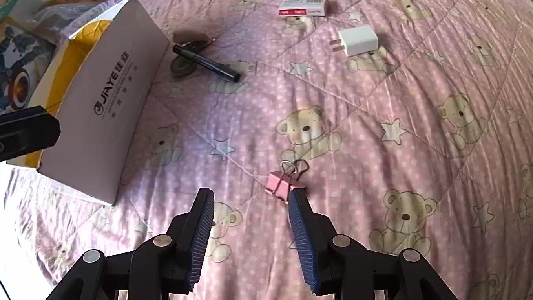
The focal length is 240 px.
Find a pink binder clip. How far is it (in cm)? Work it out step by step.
Location: (281, 183)
Edge pixels: (273, 194), (306, 161)
Size in pixels = sqrt((306 - 273)**2 + (194 - 161)**2) = 47 px
True size ~ 4.3 cm
Depth = focal length * true size / size in pixels = 240 * 4.3 / 47 = 22.0 cm
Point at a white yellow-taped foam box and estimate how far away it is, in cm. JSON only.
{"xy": [95, 83], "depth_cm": 26.0}
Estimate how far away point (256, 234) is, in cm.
20.2
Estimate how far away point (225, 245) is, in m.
0.205
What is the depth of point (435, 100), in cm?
19.5
